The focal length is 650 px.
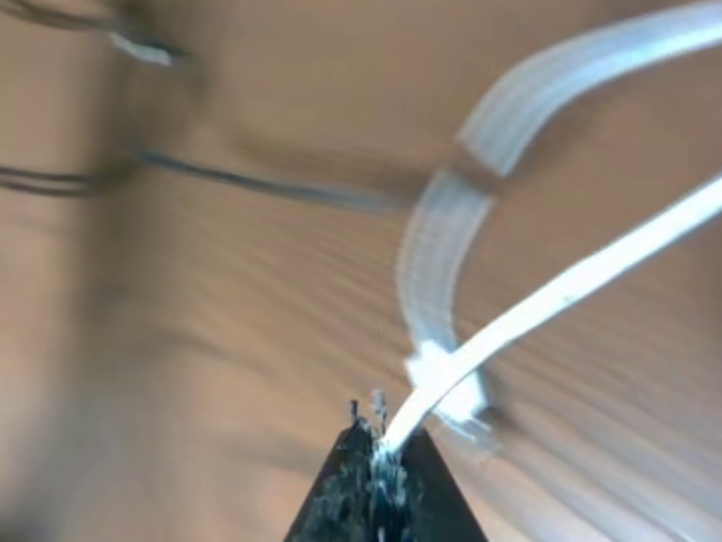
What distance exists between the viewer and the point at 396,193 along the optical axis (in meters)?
0.26

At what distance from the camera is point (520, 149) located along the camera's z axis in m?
0.22

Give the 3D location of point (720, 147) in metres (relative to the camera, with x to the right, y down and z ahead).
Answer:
(0.098, -0.033, 0.173)

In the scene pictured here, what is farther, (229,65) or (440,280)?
(229,65)

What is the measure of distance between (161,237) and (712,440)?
328mm

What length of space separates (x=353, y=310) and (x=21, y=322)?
0.39 metres

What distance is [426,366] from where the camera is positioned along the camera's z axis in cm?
22.4

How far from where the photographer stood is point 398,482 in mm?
79

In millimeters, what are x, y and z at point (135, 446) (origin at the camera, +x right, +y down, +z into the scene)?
(-119, 92, 348)

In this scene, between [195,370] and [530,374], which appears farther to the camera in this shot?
[195,370]

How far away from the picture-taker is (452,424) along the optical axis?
0.690ft

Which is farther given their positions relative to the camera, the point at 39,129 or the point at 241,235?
the point at 39,129

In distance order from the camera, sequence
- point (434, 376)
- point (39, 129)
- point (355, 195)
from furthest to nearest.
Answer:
point (39, 129)
point (355, 195)
point (434, 376)

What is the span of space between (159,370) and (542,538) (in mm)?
238

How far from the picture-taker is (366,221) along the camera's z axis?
270 millimetres

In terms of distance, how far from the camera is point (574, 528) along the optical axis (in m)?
0.17

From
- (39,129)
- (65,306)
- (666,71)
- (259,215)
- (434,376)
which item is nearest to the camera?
(666,71)

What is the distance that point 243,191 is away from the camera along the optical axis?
34.7cm

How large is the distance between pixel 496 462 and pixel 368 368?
0.215 feet

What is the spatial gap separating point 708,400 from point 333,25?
257 mm

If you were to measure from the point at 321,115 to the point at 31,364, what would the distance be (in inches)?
12.67

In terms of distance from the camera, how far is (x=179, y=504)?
303mm

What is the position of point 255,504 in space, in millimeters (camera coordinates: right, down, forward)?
(-42, 94, 266)
